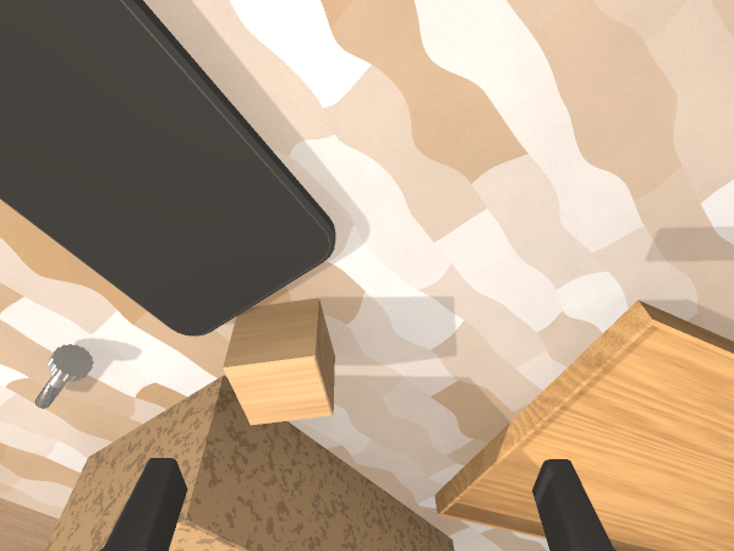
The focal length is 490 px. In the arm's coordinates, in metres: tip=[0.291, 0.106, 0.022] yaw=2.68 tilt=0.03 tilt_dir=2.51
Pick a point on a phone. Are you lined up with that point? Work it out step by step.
Phone: at (136, 159)
Going straight down, the gripper lands at: (355, 249)
Gap right in the image ~ -0.061 m
Gap up in the image ~ 0.037 m
Image right, in the arm's axes = (cos(yaw), sin(yaw)) = (cos(2.68), sin(2.68)) = (-0.895, 0.445)
Image up, in the arm's axes = (-sin(yaw), cos(yaw)) = (-0.445, -0.895)
Move = gap right * image right + gap up * image up = -0.061 * (-0.895, 0.445) + 0.037 * (-0.445, -0.895) = (0.038, -0.060) m
Goal = tip + move = (0.291, 0.106) + (0.038, -0.060) = (0.329, 0.046) m
Length of the move = sqrt(0.038**2 + (-0.060)**2) = 0.071 m
Lined up (within 0.02 m)? 0.071 >= 0.02, so no
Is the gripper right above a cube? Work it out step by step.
Cube: at (281, 363)
Going straight down, the gripper lands at: (355, 249)
Gap right in the image ~ -0.023 m
Gap up in the image ~ -0.023 m
Image right, in the arm's axes = (cos(yaw), sin(yaw)) = (cos(2.68), sin(2.68)) = (-0.895, 0.445)
Image up, in the arm's axes = (-sin(yaw), cos(yaw)) = (-0.445, -0.895)
Move = gap right * image right + gap up * image up = -0.023 * (-0.895, 0.445) + (-0.023) * (-0.445, -0.895) = (0.031, 0.010) m
Goal = tip + move = (0.291, 0.106) + (0.031, 0.010) = (0.322, 0.116) m
Length of the move = sqrt(0.031**2 + 0.010**2) = 0.033 m
Lined up (within 0.02 m)? 0.033 >= 0.02, so no
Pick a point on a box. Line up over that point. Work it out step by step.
Box: at (251, 508)
Going straight down, the gripper lands at: (355, 249)
Gap right in the image ~ -0.038 m
Gap up in the image ~ -0.080 m
Image right, in the arm's axes = (cos(yaw), sin(yaw)) = (cos(2.68), sin(2.68)) = (-0.895, 0.445)
Image up, in the arm's axes = (-sin(yaw), cos(yaw)) = (-0.445, -0.895)
Move = gap right * image right + gap up * image up = -0.038 * (-0.895, 0.445) + (-0.080) * (-0.445, -0.895) = (0.070, 0.055) m
Goal = tip + move = (0.291, 0.106) + (0.070, 0.055) = (0.361, 0.161) m
Length of the move = sqrt(0.070**2 + 0.055**2) = 0.089 m
Lined up already (within 0.02 m)? 0.089 >= 0.02, so no
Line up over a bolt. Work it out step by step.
Bolt: at (63, 370)
Going straight down, the gripper lands at: (355, 249)
Gap right in the image ~ -0.108 m
Gap up in the image ~ -0.044 m
Image right, in the arm's axes = (cos(yaw), sin(yaw)) = (cos(2.68), sin(2.68)) = (-0.895, 0.445)
Image up, in the arm's axes = (-sin(yaw), cos(yaw)) = (-0.445, -0.895)
Move = gap right * image right + gap up * image up = -0.108 * (-0.895, 0.445) + (-0.044) * (-0.445, -0.895) = (0.116, -0.009) m
Goal = tip + move = (0.291, 0.106) + (0.116, -0.009) = (0.407, 0.097) m
Length of the move = sqrt(0.116**2 + (-0.009)**2) = 0.116 m
Lined up already (within 0.02 m)? 0.116 >= 0.02, so no
